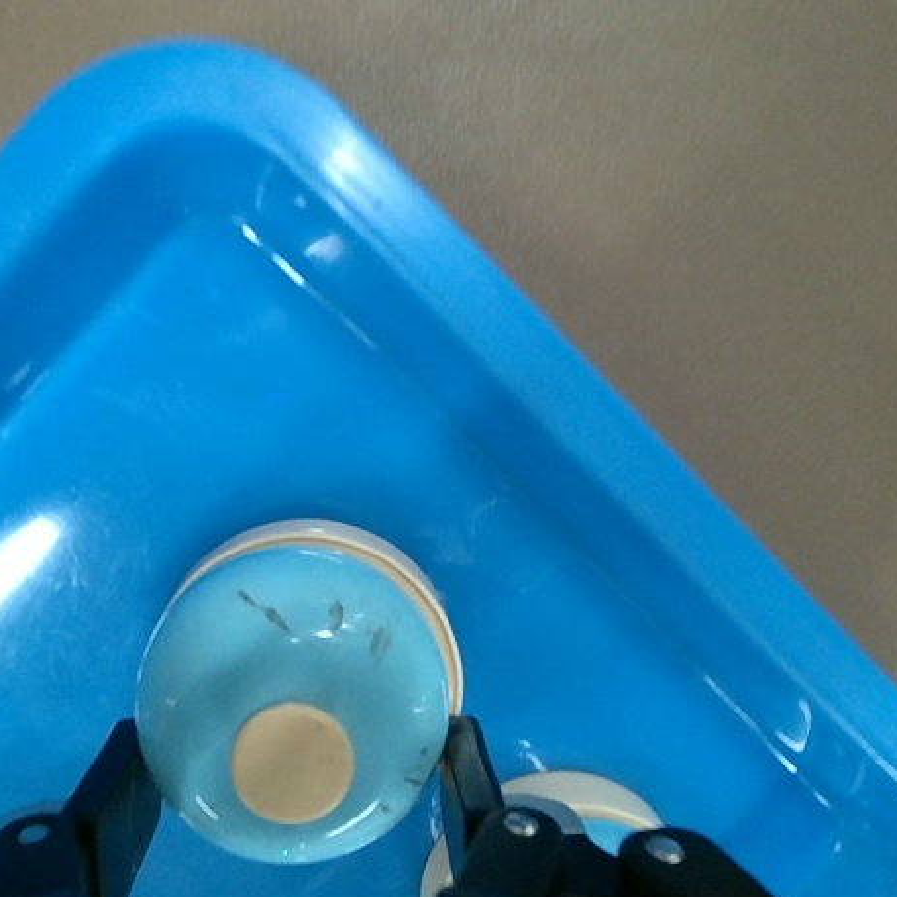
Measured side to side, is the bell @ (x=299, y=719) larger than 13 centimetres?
No.
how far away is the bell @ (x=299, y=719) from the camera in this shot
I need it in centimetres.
The camera is 12 centimetres from the bell @ (x=299, y=719).
